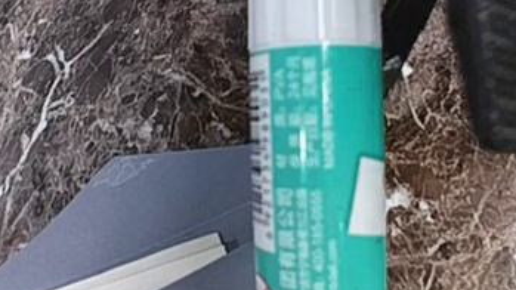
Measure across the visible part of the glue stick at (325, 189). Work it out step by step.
Physical size ≈ 2.1 cm
Edge pixels: (253, 192), (383, 188)
Size in pixels = √((383 - 253)² + (192 - 188)²) = 130 px
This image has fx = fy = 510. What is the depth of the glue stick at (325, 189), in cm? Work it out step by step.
Depth = focal length × physical size / size in pixels = 510 × 2.1 / 130 = 8.2 cm
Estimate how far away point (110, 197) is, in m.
0.268
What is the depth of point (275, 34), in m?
0.078
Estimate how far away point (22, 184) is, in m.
0.288
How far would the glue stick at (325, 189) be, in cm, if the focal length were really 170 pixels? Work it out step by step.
Depth = focal length × physical size / size in pixels = 170 × 2.1 / 130 = 2.7 cm
